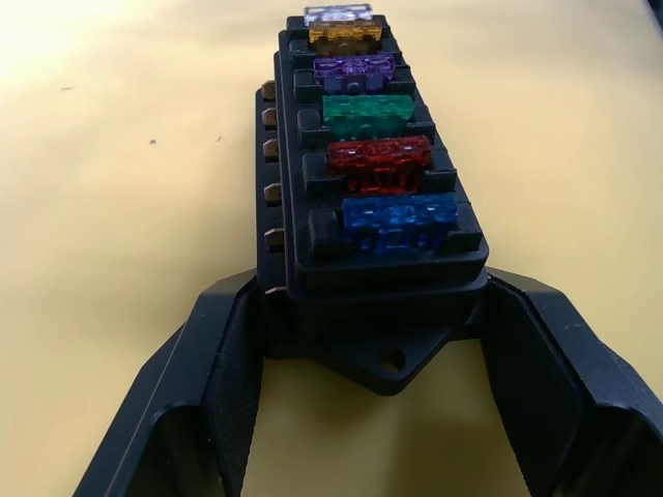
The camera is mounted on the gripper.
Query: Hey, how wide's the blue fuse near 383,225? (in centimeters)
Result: About 1.0cm, judging by the image.
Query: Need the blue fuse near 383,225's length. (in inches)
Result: Roughly 0.8in at its longest.
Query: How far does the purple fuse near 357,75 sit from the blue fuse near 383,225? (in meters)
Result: I get 0.052m.
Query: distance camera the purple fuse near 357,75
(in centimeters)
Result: Estimated at 10.5cm.
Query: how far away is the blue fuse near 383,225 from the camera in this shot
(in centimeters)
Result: The blue fuse near 383,225 sits about 7.2cm away.
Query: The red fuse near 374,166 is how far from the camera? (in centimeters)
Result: About 8.4cm.
